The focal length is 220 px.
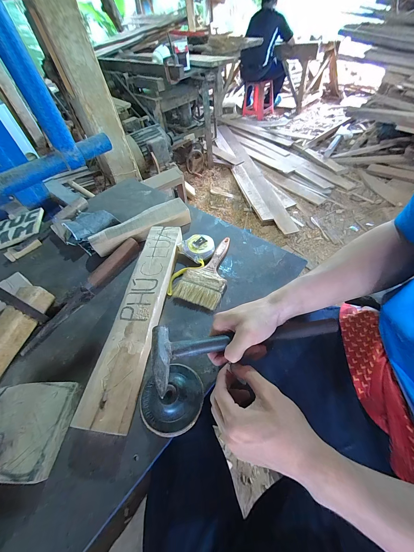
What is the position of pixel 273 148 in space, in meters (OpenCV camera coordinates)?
(0.682, -1.319, 2.289)

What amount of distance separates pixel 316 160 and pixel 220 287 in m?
2.28

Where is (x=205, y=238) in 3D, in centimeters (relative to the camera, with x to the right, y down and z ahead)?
(-0.3, -8.2, 49.1)

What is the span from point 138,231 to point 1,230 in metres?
0.42

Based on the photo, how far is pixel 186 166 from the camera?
199.0 centimetres

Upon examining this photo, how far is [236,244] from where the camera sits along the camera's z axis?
0.51 meters

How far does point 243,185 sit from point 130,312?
1874 millimetres

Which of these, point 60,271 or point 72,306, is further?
point 60,271

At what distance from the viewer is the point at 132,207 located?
65.6 cm

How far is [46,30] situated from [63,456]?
1240mm

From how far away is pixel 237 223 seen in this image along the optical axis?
1748 millimetres

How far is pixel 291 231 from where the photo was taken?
5.270 feet

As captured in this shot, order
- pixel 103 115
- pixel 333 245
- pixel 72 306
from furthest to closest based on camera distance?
1. pixel 333 245
2. pixel 103 115
3. pixel 72 306

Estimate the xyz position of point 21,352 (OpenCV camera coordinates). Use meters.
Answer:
(-0.320, 0.132, 0.382)

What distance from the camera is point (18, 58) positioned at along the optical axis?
0.827ft

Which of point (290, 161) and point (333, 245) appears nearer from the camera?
point (333, 245)

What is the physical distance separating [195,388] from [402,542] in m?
0.23

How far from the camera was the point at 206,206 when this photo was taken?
1.88m

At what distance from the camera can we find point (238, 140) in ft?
8.07

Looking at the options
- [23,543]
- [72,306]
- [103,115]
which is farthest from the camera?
[103,115]

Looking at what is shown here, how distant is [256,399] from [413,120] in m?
2.18

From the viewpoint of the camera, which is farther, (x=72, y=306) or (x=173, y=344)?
(x=72, y=306)

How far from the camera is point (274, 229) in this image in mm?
1634
